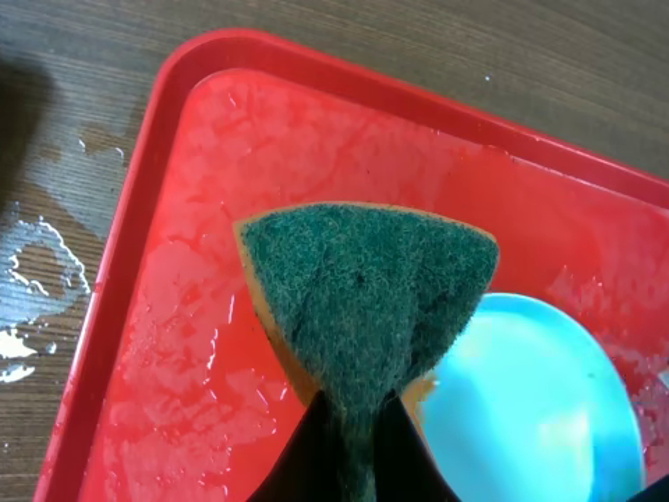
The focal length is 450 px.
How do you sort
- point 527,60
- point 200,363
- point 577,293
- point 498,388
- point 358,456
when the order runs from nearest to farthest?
point 358,456 < point 200,363 < point 498,388 < point 577,293 < point 527,60

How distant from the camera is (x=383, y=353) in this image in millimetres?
89

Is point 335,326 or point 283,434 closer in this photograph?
point 335,326

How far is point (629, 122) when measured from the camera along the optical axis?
1.124 feet

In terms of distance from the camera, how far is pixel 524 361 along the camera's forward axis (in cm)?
26.9

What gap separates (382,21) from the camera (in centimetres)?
28.9

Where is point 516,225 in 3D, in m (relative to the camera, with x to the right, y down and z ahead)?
(0.117, -0.017, 0.285)

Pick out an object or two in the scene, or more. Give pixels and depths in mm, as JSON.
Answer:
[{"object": "green-faced sponge", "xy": [365, 292], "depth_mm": 94}, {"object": "plate", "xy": [541, 405], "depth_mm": 268}]

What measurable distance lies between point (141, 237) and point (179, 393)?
7.4 cm

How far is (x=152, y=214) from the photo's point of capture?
220 millimetres

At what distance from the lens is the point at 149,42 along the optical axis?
0.240 meters

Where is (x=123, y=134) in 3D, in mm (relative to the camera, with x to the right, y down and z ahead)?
(-103, -57, 227)

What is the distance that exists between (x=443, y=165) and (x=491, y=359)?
0.120 metres

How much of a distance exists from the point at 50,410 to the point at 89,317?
44 mm

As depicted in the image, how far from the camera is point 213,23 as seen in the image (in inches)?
9.98

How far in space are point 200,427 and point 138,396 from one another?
0.030 meters

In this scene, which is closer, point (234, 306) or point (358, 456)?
point (358, 456)

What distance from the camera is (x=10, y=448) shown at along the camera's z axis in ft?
0.619
